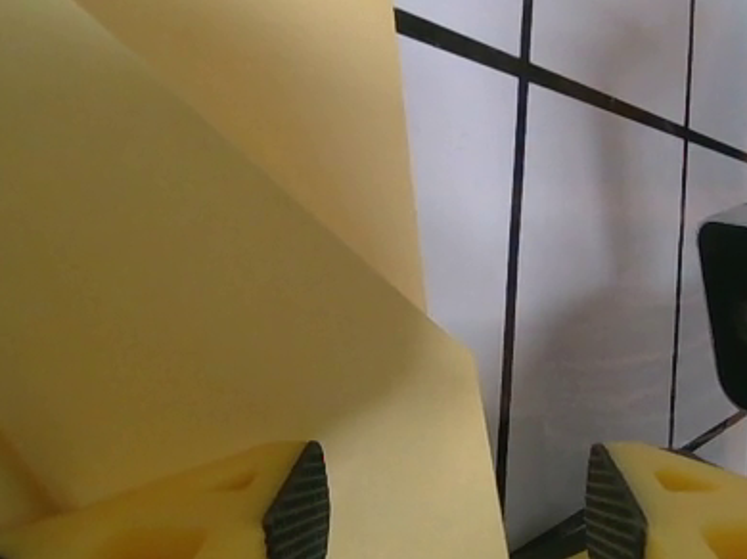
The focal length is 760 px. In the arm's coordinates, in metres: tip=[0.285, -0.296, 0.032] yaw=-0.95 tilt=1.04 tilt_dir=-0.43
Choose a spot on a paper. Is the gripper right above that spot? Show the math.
Paper: pixel (135, 301)
Going straight down, the gripper lands at: (371, 453)
Error right in the image ≈ -0.033 m
Error up in the image ≈ 0.023 m
Image right, in the arm's axes = (cos(yaw), sin(yaw)) = (cos(-0.95), sin(-0.95)) = (0.582, -0.813)
Image up, in the arm's axes = (-sin(yaw), cos(yaw)) = (0.813, 0.582)
Move = error right × image right + error up × image up = -0.033 × (0.582, -0.813) + 0.023 × (0.813, 0.582) = (-0.001, 0.040) m
Goal = tip + move = (0.285, -0.296) + (-0.001, 0.040) = (0.284, -0.256) m
Distance to move = √((-0.001)² + 0.040²) = 0.040 m
Lined up (within 0.02 m)? 0.040 ≥ 0.02, so no
